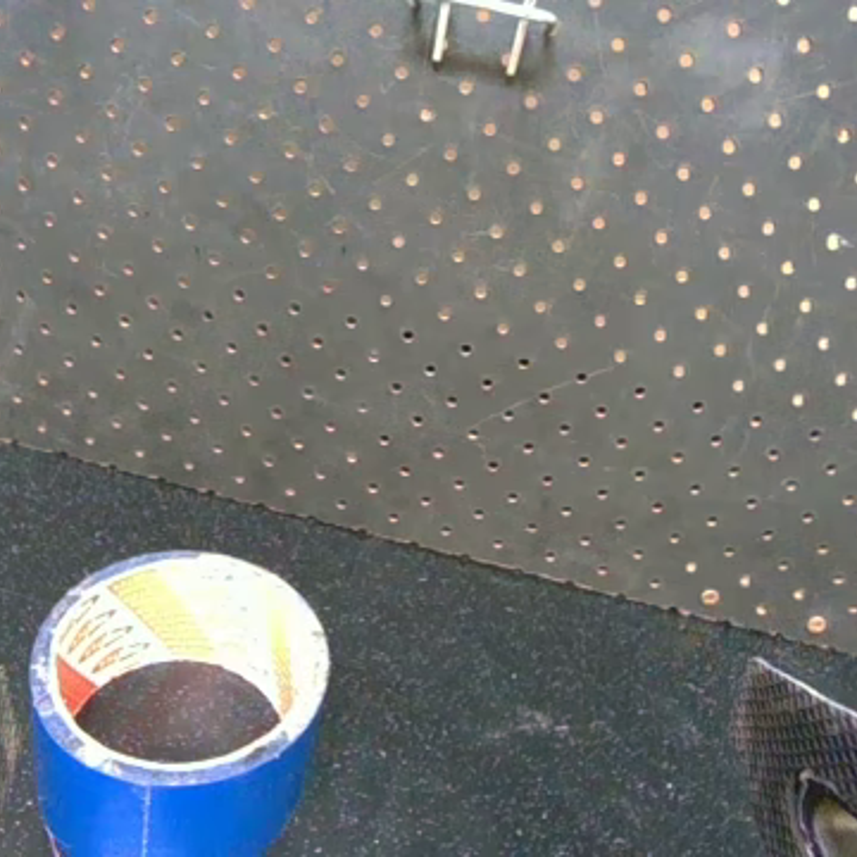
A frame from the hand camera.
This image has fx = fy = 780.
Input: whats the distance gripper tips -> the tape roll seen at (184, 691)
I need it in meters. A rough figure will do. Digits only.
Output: 0.21
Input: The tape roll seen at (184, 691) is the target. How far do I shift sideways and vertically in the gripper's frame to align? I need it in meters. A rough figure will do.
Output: left 0.07; down 0.14
